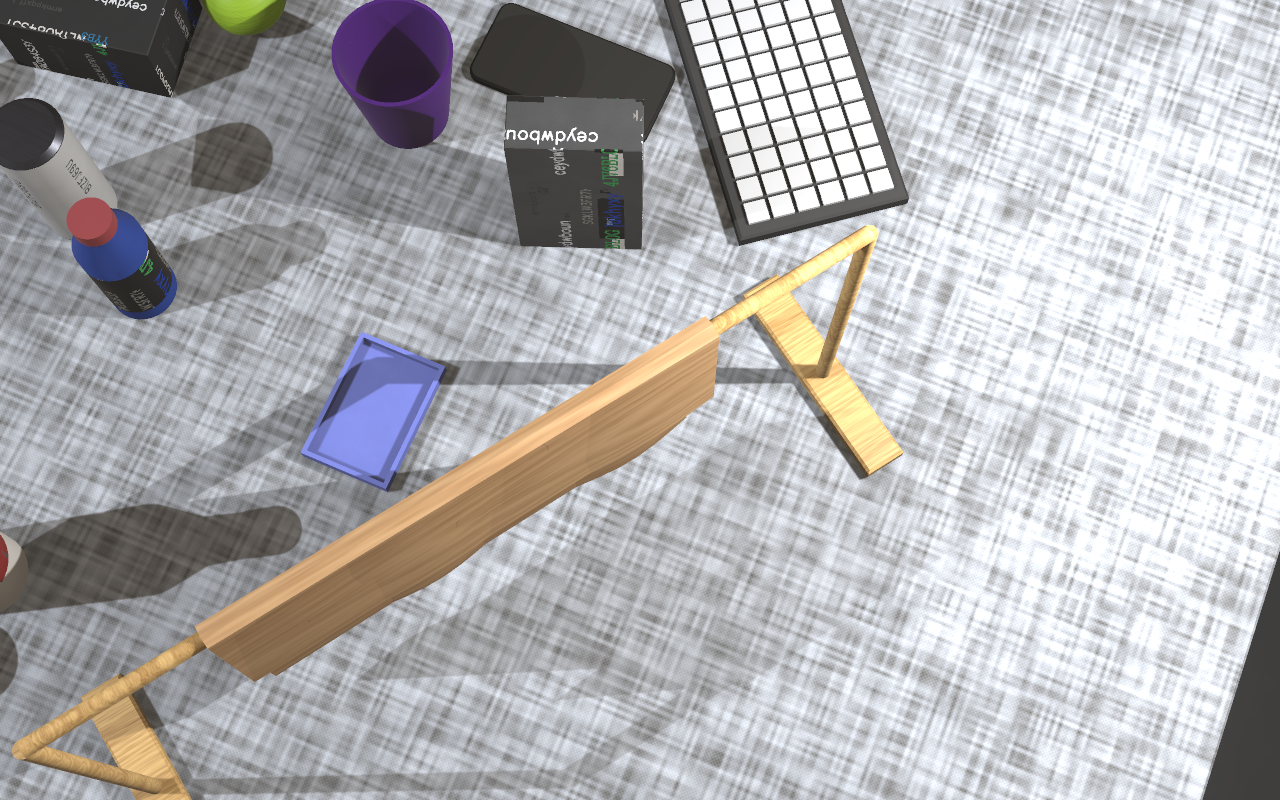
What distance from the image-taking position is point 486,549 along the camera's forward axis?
1.209m

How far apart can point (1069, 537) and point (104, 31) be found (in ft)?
2.559

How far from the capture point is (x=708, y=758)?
116.8 centimetres

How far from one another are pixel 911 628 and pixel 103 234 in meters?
0.606

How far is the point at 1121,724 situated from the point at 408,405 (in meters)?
0.543

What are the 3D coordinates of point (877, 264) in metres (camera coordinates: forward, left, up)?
(1.272, -0.175, 0.100)

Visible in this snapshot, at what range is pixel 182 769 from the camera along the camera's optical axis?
1.165 meters

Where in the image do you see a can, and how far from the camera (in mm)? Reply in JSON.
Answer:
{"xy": [48, 162], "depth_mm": 1155}

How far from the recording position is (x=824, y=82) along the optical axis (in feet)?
4.251

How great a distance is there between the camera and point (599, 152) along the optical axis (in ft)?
3.656

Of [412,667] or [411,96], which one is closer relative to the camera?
[412,667]

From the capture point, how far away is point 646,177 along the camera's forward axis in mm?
1291

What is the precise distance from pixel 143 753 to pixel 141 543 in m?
0.147

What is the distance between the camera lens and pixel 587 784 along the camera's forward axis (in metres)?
1.163

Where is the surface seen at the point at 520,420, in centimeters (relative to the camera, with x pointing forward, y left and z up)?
(123.7, 8.6, -1.5)

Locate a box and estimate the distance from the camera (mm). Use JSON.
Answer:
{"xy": [576, 170], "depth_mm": 1142}

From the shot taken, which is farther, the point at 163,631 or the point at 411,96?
the point at 411,96

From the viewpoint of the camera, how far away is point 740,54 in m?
1.302

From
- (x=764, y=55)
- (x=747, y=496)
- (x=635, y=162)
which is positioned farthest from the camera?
(x=764, y=55)
